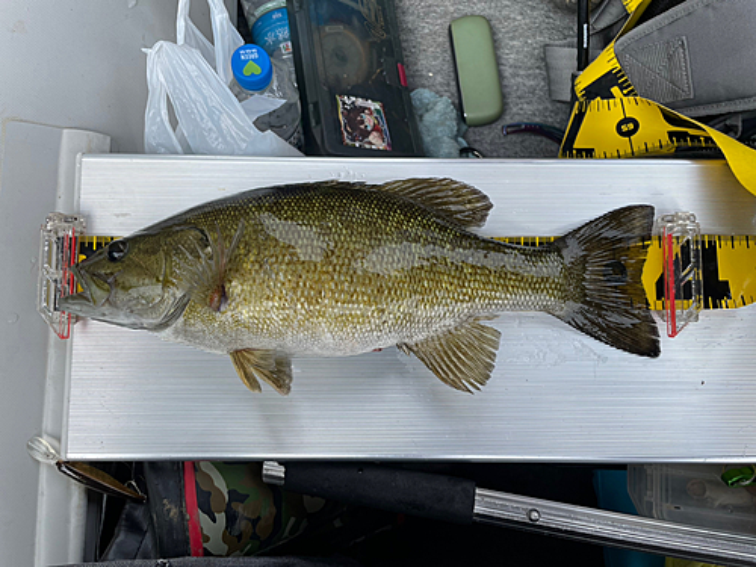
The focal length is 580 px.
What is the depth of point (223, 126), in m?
0.412
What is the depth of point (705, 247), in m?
0.384
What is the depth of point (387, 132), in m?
0.486
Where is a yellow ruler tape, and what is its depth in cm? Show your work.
Location: (714, 272)
Opposite edges: (79, 241), (755, 272)
Apparent size = √((755 - 79)² + (272 - 241)²) = 677 px
Real size ≈ 44.3 cm
Depth = focal length · real size / apparent size = 580 · 44.3 / 677 = 38.0 cm
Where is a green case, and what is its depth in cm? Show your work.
Location: (477, 70)
Opposite edges: (467, 15), (484, 123)
Apparent size = √((484 - 467)² + (123 - 15)²) = 109 px
Real size ≈ 10.7 cm
Depth = focal length · real size / apparent size = 580 · 10.7 / 109 = 56.9 cm
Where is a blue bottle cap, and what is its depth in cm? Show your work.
Location: (251, 67)
Opposite edges: (242, 46), (262, 89)
Apparent size = √((262 - 242)² + (89 - 46)²) = 47 px
Real size ≈ 3.3 cm
Depth = focal length · real size / apparent size = 580 · 3.3 / 47 = 40.7 cm
